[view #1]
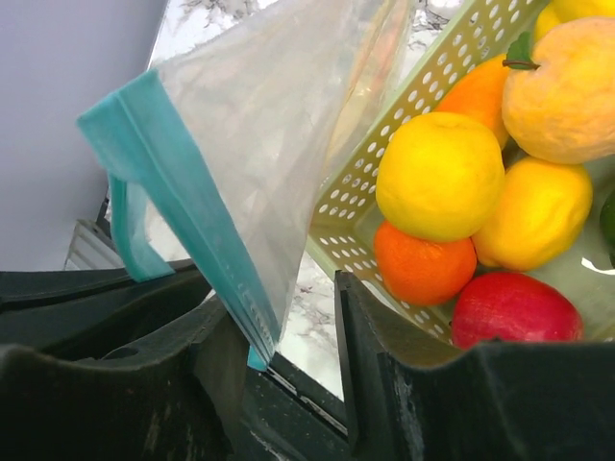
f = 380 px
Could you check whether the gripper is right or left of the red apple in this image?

Left

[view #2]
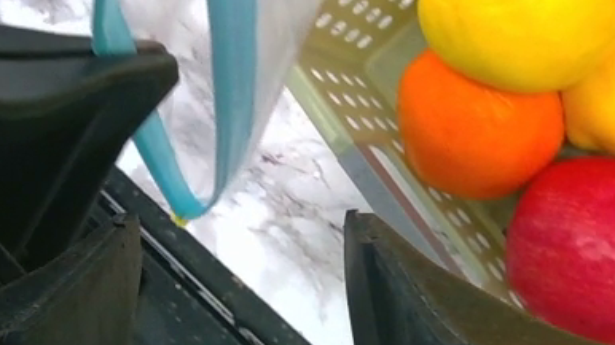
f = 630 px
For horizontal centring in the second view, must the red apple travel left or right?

Left

